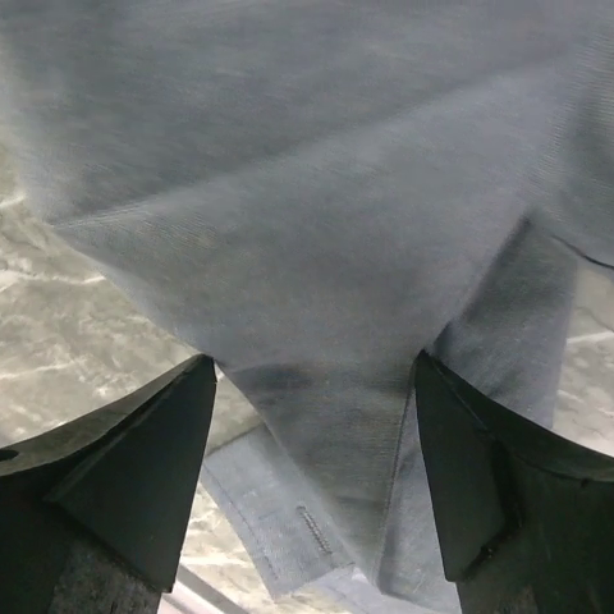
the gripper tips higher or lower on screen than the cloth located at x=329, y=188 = lower
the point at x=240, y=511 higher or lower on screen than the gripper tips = lower
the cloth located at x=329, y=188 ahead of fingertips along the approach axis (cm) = 2.2
